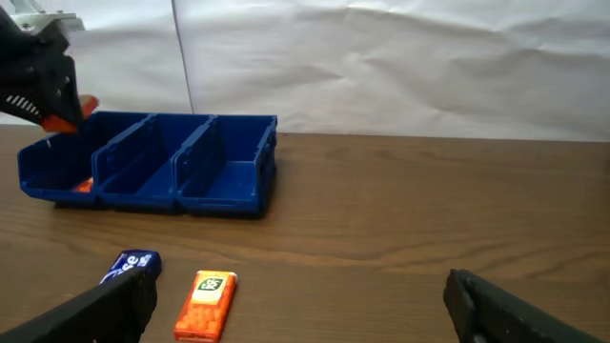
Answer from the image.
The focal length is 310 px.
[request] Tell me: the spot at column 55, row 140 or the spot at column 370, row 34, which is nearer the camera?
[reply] the spot at column 55, row 140
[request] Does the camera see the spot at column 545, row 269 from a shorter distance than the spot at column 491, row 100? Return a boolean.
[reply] true
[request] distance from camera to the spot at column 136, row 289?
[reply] ~3.4 inches
